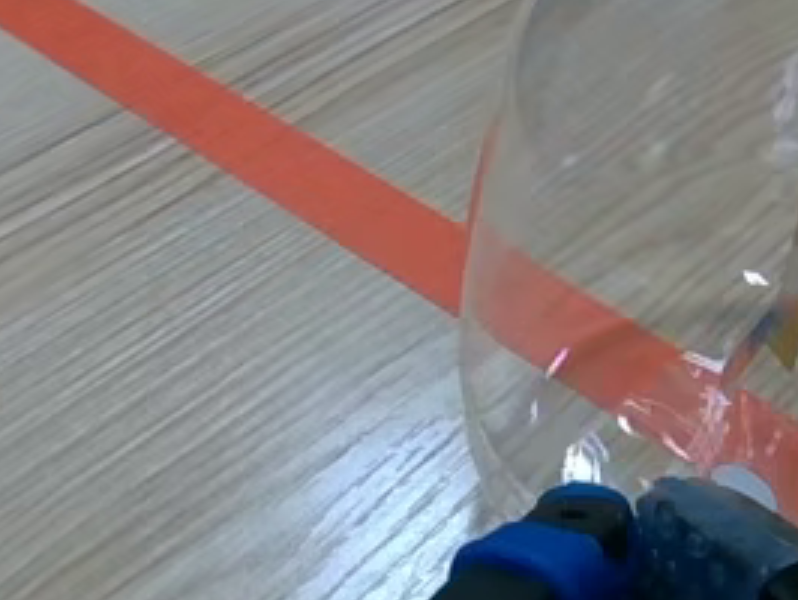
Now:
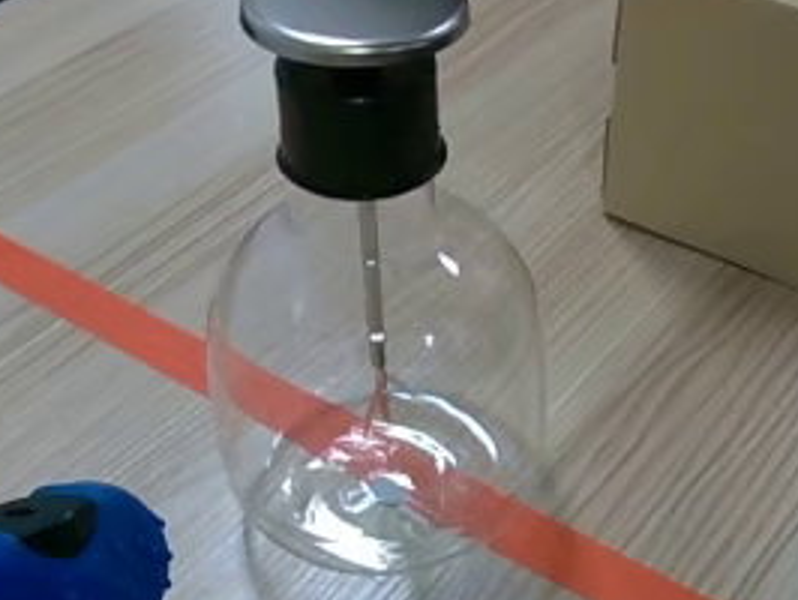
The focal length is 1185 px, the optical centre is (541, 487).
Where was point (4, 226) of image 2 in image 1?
out of view
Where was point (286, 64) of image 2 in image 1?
out of view
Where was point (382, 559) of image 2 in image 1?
out of view
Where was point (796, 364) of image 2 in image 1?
out of view
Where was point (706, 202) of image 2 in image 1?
out of view
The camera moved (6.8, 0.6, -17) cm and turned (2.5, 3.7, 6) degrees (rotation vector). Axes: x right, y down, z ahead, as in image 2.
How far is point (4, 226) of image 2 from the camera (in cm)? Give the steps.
Match in image 1: out of view, so can't triangulate
Estimated depth ≈ 45.1 cm
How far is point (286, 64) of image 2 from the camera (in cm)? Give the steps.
Match in image 1: out of view, so can't triangulate
Estimated depth ≈ 25.1 cm
